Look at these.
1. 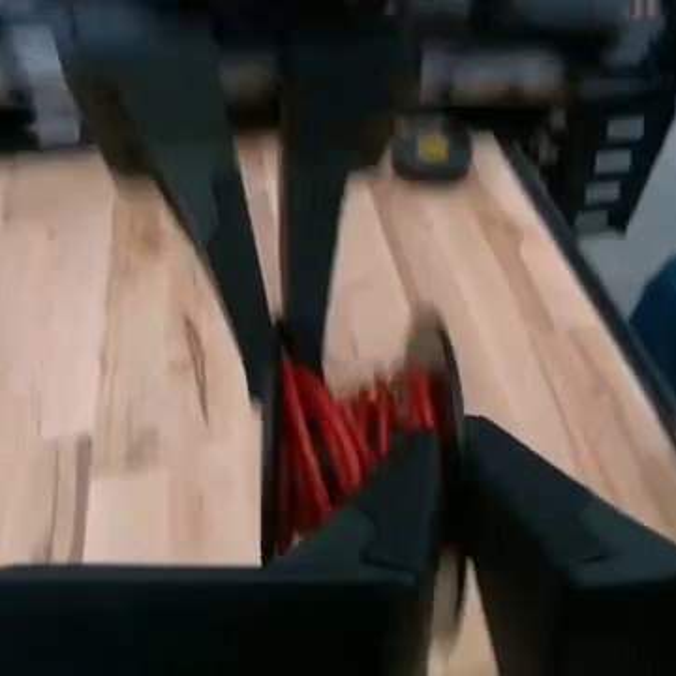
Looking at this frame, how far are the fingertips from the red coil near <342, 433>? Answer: 2.3 cm.
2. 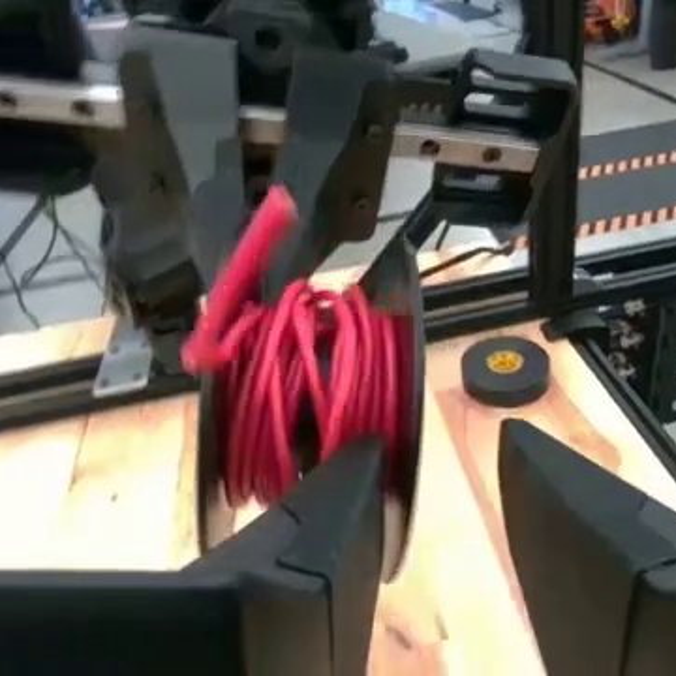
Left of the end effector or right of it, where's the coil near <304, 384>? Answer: Left.
